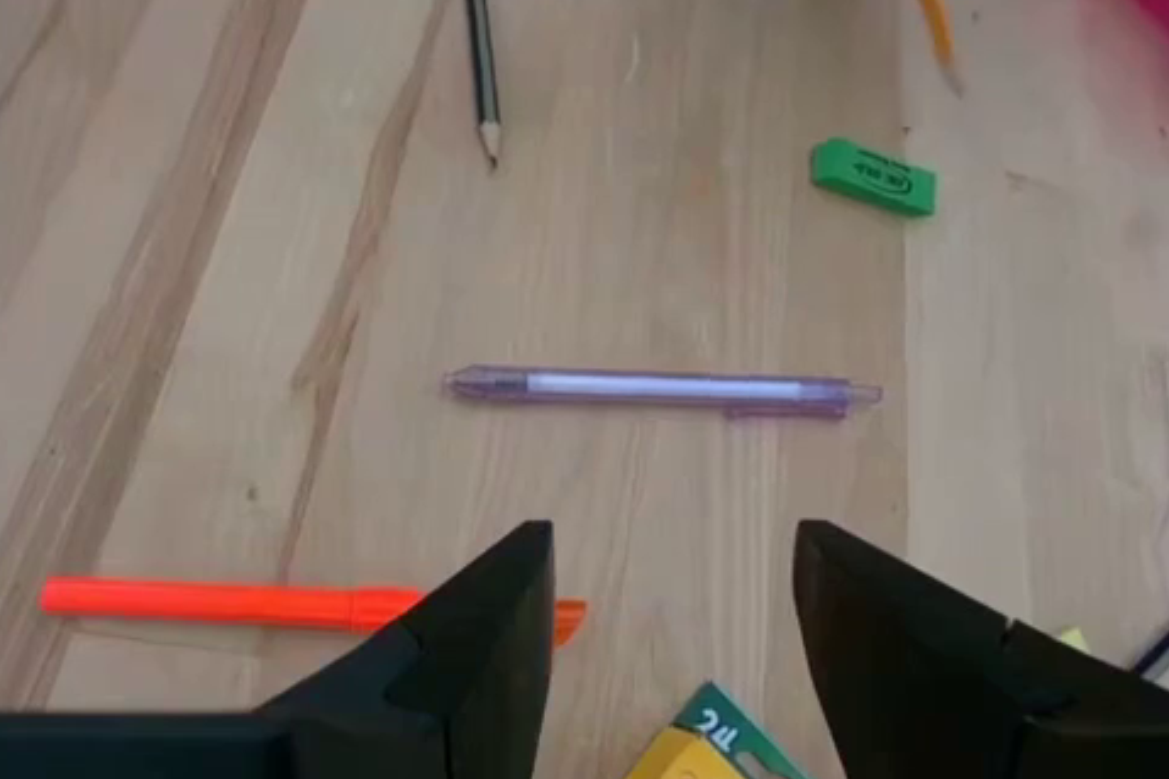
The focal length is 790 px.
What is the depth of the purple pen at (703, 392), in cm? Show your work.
Physical size ≈ 14.8 cm
Edges: (445, 384), (879, 399)
Size in the image = √((879 − 445)² + (399 − 384)²) = 434 px
Depth = focal length × physical size ÷ size in the image = 790 × 14.8 ÷ 434 = 26.9 cm
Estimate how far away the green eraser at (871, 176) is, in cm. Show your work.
Physical size ≈ 5.0 cm
Edges: (814, 157), (934, 197)
Size in the image = √((934 − 814)² + (197 − 157)²) = 126 px
Depth = focal length × physical size ÷ size in the image = 790 × 5.0 ÷ 126 = 31.3 cm
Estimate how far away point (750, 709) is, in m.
0.228
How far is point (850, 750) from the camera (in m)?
0.088
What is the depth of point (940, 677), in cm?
6.9
